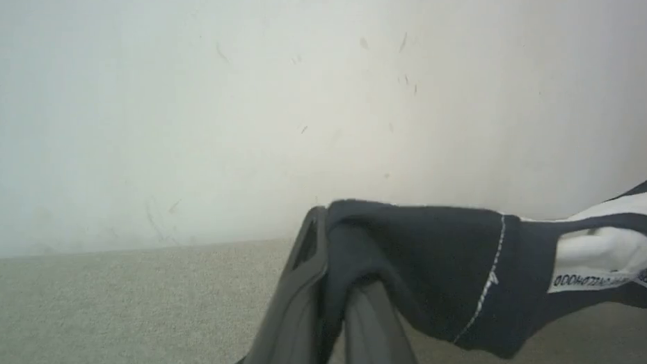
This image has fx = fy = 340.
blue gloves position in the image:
Not in frame.
